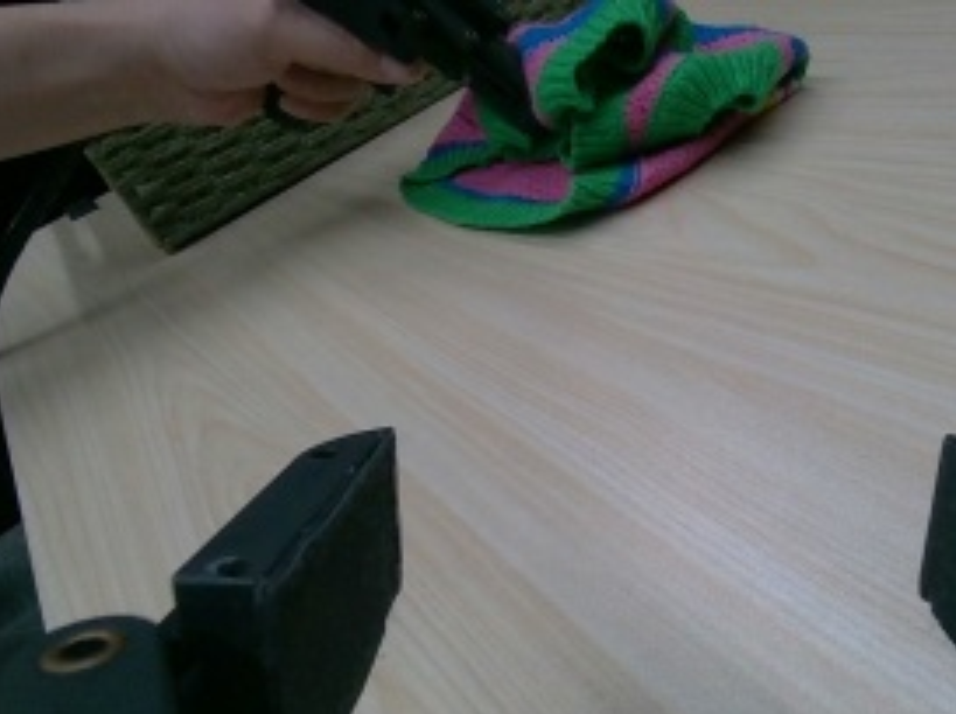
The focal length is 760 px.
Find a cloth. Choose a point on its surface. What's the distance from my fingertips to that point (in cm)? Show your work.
Where the fingertips would meet: at (647, 464), depth ≈ 11.2 cm
Cloth: at (653, 82), depth ≈ 29.2 cm
Ahead = object depth - fingertip depth = 29.2 - 11.2 = 18.0 cm
Right of the fingertips ≈ 1.6 cm
Down from the fingertips ≈ -13.6 cm
Straight-line distance = √(ahead² + right² + down²) = √(18.0² + 1.6² + (-13.6)²) = 22.6 cm
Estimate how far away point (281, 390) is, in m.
0.280
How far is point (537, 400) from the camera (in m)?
0.227
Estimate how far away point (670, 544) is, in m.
0.173
